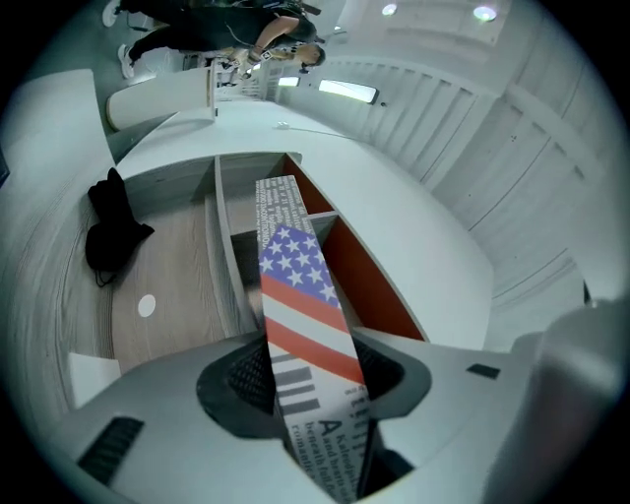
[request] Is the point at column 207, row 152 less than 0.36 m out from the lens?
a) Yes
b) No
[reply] b)
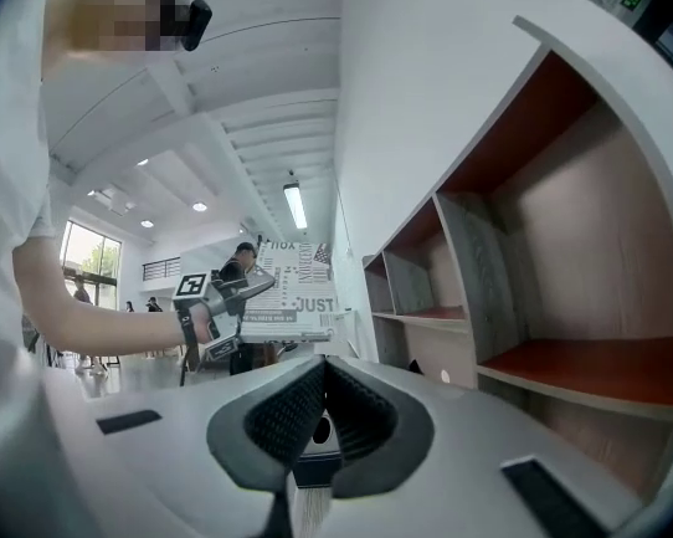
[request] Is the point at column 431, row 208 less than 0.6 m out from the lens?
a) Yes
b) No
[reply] a)
